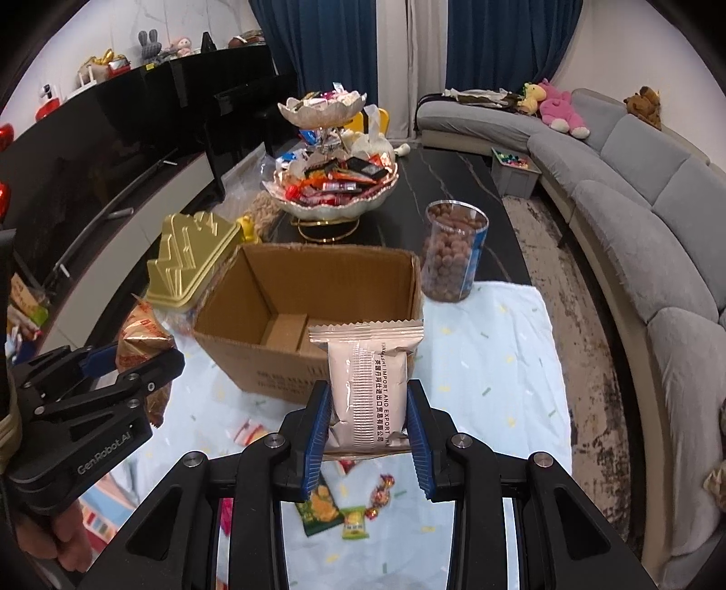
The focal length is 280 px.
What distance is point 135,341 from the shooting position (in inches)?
4.94

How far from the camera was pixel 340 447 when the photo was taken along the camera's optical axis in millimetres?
104

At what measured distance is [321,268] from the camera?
354 millimetres

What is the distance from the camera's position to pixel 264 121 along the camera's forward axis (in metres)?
1.542

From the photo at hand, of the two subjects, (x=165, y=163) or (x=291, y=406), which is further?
(x=165, y=163)

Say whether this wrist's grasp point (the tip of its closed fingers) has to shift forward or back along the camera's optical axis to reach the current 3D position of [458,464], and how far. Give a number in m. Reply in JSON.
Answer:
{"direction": "back", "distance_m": 0.063}

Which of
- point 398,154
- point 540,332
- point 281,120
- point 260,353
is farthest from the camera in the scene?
point 281,120

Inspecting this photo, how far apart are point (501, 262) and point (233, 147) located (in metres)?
1.939

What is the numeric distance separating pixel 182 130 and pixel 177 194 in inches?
21.62

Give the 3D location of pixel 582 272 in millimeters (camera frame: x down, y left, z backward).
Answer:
(-189, -1035, -1044)

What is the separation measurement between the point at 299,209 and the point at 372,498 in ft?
1.566

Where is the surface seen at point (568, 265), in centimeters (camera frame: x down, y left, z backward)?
(-22.3, -96.4, -107.8)

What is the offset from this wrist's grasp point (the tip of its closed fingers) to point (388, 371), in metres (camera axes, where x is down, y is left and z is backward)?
(-0.012, -0.008, 0.017)

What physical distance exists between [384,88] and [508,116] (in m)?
1.096

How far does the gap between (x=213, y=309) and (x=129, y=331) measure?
0.172 metres

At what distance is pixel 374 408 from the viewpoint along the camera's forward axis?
0.107 meters

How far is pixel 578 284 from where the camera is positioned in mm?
1003

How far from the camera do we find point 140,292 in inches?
42.23

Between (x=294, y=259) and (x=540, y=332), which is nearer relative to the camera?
(x=294, y=259)

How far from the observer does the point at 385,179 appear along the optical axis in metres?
0.520

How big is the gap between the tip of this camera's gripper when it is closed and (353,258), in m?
0.229

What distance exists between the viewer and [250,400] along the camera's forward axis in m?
0.367

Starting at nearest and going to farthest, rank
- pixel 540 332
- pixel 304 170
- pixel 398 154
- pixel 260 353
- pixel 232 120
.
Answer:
pixel 260 353 → pixel 540 332 → pixel 304 170 → pixel 398 154 → pixel 232 120

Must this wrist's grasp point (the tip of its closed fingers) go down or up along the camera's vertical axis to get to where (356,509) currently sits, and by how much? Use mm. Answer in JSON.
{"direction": "down", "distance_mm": 195}

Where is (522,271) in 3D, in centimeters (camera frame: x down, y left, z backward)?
(-8.3, -31.8, -50.8)

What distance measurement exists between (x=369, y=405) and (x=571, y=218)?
1.412 meters

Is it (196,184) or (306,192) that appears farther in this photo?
(196,184)
